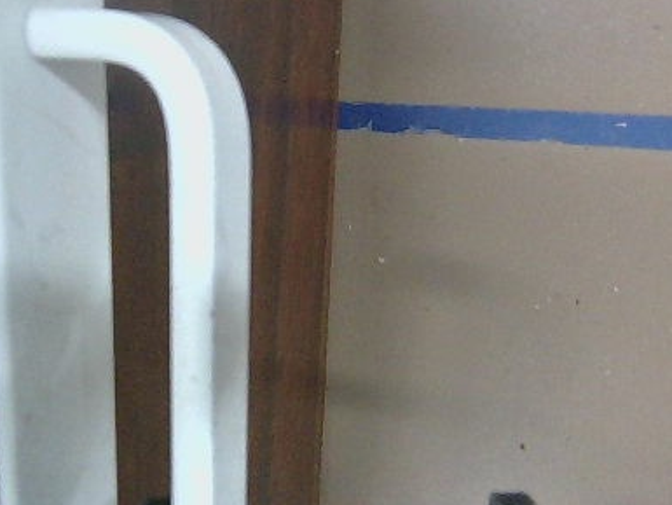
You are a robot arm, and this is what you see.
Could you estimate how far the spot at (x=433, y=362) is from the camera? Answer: Roughly 282 millimeters
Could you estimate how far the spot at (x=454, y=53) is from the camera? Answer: Roughly 258 millimeters
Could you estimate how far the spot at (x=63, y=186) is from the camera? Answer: Roughly 133 millimeters
